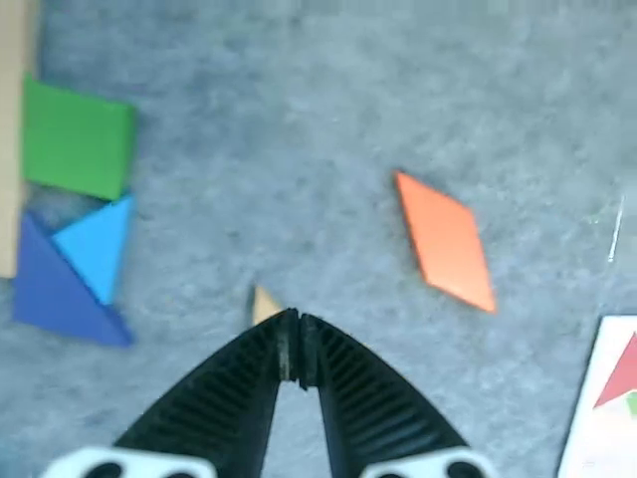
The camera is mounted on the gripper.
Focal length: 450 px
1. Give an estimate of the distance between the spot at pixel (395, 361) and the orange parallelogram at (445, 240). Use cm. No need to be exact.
It comes to 6 cm.
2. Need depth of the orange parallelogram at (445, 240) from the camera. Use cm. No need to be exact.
About 18 cm from the camera.
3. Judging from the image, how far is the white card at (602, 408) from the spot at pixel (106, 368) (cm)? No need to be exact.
Looks like 23 cm.
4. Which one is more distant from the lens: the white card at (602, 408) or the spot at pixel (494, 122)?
My answer is the white card at (602, 408).
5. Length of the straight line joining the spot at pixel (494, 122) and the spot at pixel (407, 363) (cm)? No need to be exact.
Somewhere around 11 cm.
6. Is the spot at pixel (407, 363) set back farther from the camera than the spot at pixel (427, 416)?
Yes
